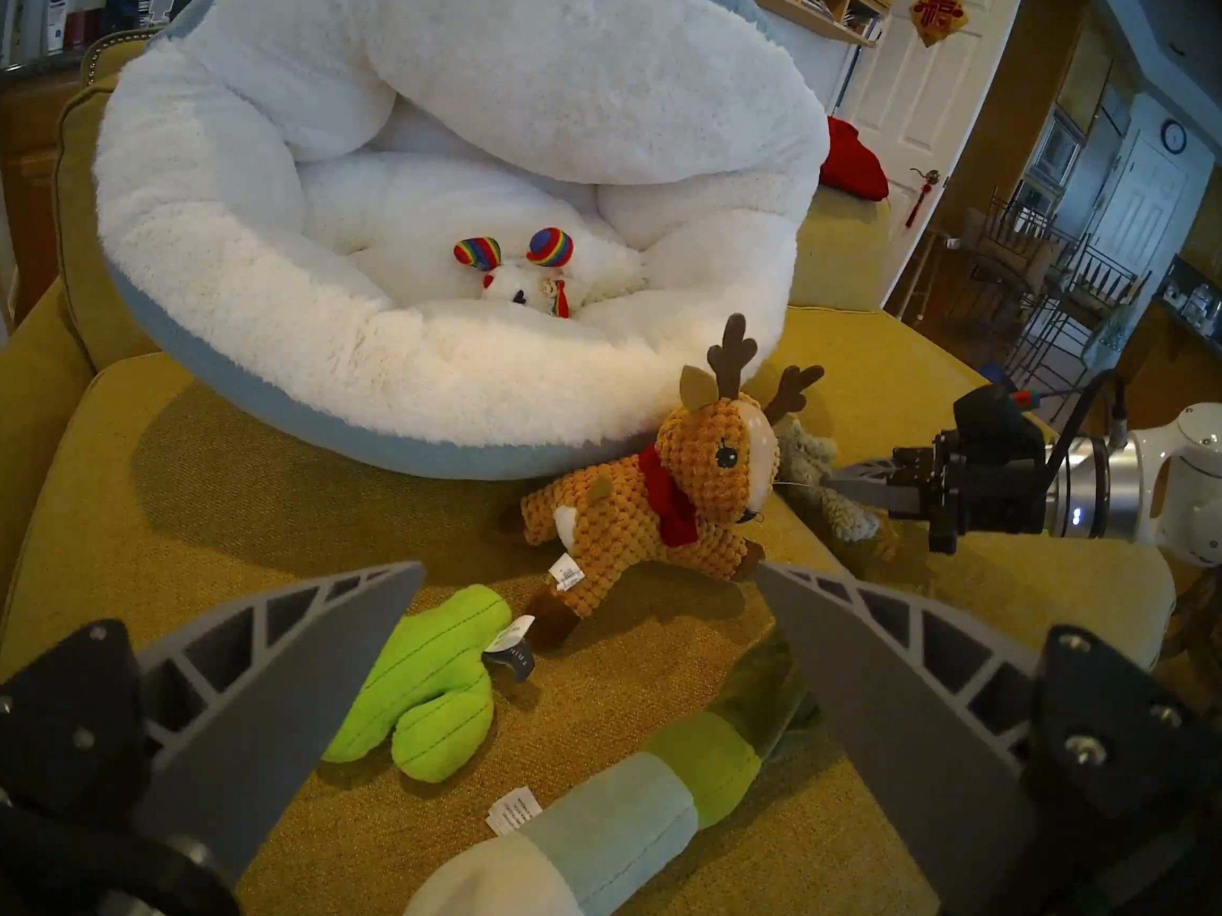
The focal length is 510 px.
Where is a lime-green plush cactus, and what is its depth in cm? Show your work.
Position in the image: (426, 689)
Endpoints: (395, 762), (492, 590)
Apparent size = √((492 - 395)² + (762 - 590)²) = 197 px
Physical size ≈ 8.7 cm
Depth = focal length · physical size / apparent size = 510 · 8.7 / 197 = 22.5 cm
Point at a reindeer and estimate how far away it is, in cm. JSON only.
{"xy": [667, 503], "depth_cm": 27.9}
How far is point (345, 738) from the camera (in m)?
0.19
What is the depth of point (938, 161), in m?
2.10
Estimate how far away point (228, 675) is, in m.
0.07
